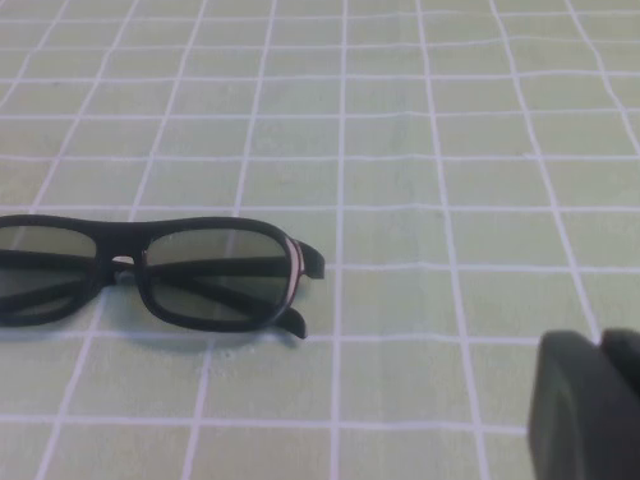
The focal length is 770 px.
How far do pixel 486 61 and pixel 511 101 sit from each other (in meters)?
0.048

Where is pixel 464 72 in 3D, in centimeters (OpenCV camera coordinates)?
(8.5, -9.9, 46.4)

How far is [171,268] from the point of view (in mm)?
311

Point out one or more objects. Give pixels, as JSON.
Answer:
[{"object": "glasses", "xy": [134, 270]}]

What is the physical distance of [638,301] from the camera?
31.4cm

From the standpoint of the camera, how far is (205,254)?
1.041 ft

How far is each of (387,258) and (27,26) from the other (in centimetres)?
34.5

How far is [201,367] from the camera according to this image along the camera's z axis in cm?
29.0

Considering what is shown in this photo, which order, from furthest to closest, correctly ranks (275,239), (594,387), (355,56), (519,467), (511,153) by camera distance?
(355,56) → (511,153) → (275,239) → (519,467) → (594,387)

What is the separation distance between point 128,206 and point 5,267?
69 millimetres

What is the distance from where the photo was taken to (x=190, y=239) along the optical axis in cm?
32.3

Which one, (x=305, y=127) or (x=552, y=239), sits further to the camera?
(x=305, y=127)

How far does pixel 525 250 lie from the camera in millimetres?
339

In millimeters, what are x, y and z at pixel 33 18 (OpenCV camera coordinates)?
(-202, -156, 548)

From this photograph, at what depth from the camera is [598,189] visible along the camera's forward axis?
0.372m

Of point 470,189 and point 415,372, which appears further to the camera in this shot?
point 470,189

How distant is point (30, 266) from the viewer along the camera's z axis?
32.3 cm
